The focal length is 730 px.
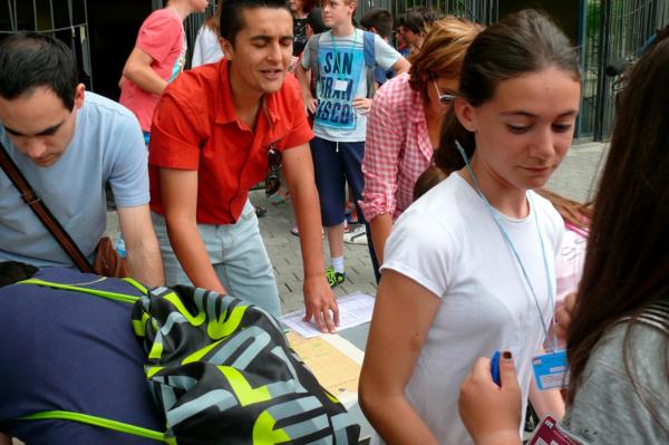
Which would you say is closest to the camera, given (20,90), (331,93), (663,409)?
(663,409)

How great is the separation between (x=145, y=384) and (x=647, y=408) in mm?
991

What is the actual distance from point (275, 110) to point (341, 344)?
87 centimetres

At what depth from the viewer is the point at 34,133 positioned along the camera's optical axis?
2.14m

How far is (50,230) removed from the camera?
2348 millimetres

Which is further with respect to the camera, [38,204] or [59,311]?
[38,204]

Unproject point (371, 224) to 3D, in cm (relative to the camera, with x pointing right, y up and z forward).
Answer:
(14, -1, 271)

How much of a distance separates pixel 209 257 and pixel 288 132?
1.79 feet

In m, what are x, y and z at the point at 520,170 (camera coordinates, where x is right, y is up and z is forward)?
(0.37, 0.10, 1.44)

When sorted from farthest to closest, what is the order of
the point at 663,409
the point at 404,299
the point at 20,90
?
the point at 20,90, the point at 404,299, the point at 663,409

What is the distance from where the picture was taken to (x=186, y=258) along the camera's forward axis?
242 centimetres

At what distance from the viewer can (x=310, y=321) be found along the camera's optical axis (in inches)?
101

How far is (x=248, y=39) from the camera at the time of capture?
241 centimetres

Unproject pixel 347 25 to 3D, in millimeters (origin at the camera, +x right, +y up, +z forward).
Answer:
(84, 1291, 4773)

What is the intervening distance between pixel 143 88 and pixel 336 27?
53.3 inches

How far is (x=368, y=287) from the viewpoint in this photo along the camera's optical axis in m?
4.86

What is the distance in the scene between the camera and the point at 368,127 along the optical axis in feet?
8.87

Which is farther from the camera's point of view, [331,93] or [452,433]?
[331,93]

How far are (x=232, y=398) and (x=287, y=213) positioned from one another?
17.4 feet

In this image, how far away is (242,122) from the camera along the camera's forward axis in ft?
8.39

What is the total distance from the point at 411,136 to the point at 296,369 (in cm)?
132

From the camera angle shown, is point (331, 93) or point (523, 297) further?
point (331, 93)

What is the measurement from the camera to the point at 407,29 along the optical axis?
232 inches
